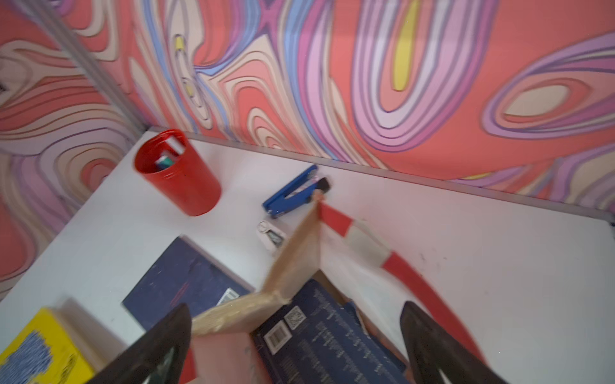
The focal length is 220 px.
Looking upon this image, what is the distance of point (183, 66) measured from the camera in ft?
1.645

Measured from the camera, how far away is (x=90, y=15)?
0.470 meters

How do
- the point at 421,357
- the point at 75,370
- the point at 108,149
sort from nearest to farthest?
the point at 421,357
the point at 75,370
the point at 108,149

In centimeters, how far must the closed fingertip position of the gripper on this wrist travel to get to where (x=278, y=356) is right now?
27.5

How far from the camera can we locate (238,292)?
40.2 centimetres

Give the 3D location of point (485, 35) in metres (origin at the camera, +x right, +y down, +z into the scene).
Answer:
(0.256, -0.197, 0.291)

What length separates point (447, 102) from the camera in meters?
0.372

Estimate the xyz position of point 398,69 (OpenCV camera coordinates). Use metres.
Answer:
(0.170, -0.190, 0.359)

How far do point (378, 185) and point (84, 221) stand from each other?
0.729 metres

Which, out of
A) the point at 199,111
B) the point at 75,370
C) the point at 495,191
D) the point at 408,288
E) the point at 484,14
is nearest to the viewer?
the point at 408,288

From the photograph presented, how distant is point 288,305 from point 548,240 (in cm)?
48.3

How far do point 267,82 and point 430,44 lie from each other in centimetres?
30.0

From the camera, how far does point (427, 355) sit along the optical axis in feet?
0.253

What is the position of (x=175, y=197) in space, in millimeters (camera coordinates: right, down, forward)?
(-253, 11, 449)

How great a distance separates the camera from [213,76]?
496 mm

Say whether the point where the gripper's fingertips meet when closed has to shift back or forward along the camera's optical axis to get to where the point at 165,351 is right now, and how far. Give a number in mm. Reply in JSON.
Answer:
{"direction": "back", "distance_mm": 18}

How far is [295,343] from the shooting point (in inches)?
12.37

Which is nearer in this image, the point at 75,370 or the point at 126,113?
the point at 75,370

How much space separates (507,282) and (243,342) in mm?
444

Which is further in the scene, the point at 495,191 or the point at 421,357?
the point at 495,191

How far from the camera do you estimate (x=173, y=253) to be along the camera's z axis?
0.459m

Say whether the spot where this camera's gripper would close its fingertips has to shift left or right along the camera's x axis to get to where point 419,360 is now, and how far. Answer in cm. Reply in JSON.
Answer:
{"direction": "right", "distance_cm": 4.6}

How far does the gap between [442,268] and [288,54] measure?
0.463 metres

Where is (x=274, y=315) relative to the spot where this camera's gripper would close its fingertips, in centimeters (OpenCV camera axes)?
(-3.8, 13.9, 25.6)

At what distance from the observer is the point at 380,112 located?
0.427m

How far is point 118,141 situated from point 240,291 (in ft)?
2.023

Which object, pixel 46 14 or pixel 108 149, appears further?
pixel 108 149
